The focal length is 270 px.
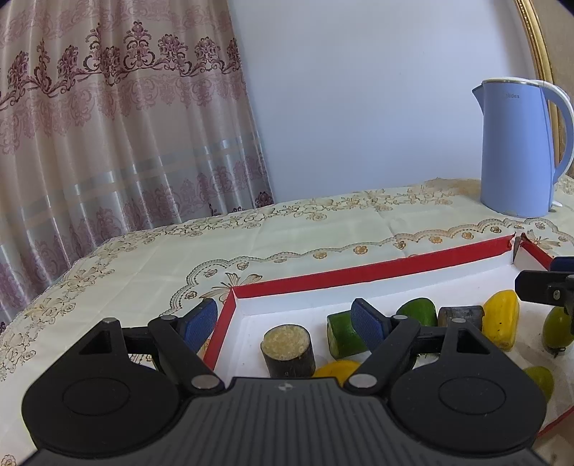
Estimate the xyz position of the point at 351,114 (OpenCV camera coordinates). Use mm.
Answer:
(284, -536, 1055)

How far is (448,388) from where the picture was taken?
51 mm

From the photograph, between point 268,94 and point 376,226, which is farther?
point 268,94

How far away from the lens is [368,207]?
0.473 meters

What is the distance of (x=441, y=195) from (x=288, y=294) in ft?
1.301

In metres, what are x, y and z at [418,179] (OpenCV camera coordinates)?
(0.590, -0.262, 1.067)

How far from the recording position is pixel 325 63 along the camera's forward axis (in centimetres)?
98.6

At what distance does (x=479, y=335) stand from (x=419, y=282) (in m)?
0.175

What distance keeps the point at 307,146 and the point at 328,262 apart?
977 millimetres

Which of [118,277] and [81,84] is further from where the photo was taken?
[81,84]

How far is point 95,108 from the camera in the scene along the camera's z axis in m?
0.616

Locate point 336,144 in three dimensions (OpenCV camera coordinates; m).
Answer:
(0.228, -0.417, 1.140)

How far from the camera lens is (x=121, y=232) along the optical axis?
0.768m

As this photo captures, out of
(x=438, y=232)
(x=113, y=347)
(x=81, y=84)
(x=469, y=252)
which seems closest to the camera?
(x=113, y=347)

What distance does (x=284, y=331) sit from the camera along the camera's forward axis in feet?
0.596

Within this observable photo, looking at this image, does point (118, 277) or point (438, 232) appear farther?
point (118, 277)

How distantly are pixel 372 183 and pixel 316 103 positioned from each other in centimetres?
43.9

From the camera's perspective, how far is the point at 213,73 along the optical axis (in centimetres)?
102.1

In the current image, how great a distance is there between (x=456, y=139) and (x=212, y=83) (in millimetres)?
1098

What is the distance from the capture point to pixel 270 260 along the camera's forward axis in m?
0.366

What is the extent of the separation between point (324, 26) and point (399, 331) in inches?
49.98

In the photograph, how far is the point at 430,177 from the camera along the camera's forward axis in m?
1.044

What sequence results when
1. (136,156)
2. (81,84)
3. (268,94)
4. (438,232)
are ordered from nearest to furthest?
(438,232), (81,84), (136,156), (268,94)
